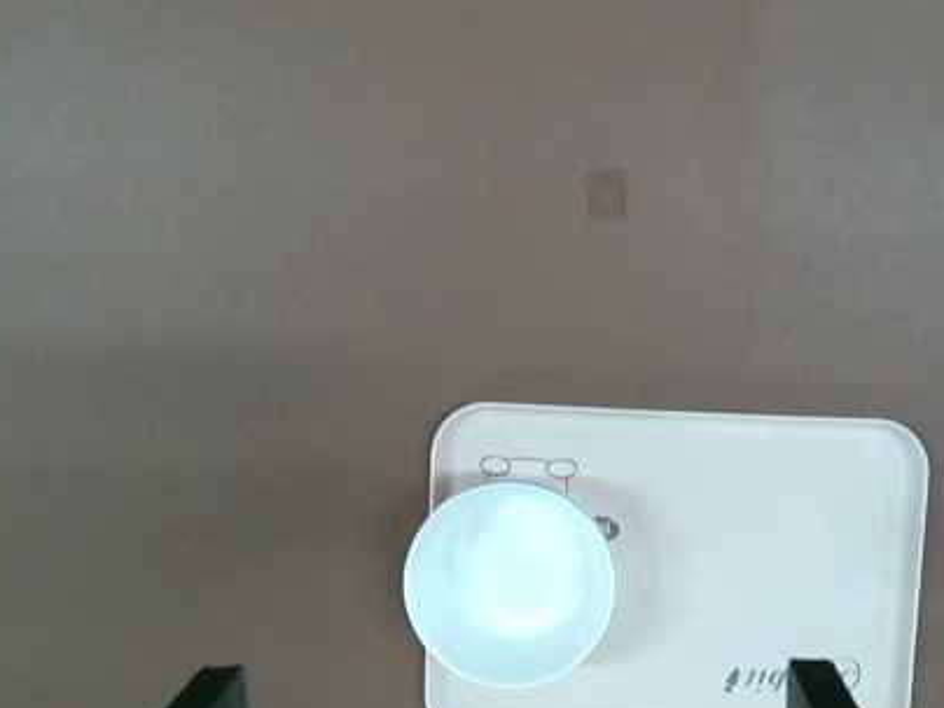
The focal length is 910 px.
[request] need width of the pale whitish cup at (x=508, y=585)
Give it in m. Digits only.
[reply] 0.118
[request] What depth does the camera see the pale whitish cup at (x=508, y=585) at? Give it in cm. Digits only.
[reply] 55.1
